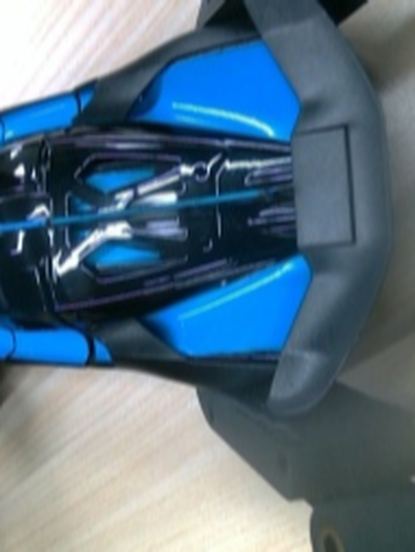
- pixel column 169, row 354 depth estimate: 79 mm.
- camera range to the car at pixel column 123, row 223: 89 mm.
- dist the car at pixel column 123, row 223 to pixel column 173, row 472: 70 mm.
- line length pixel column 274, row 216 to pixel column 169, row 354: 29 mm.
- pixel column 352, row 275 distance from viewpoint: 64 mm.
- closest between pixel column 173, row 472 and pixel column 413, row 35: Pixel column 413, row 35.
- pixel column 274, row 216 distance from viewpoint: 78 mm.
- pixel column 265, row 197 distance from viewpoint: 78 mm.
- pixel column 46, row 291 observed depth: 98 mm.
